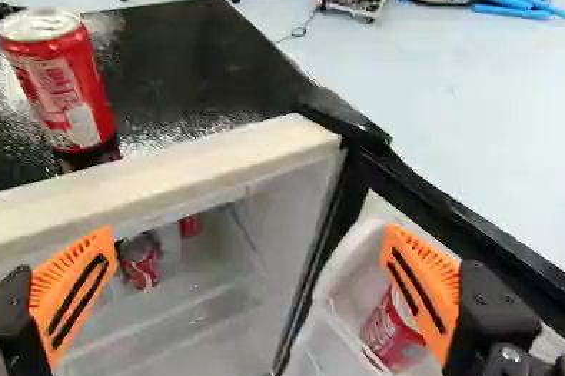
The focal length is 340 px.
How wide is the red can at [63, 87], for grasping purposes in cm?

5.4 centimetres

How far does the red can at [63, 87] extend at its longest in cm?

11.1 centimetres

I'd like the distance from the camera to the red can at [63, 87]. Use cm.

25.0 centimetres

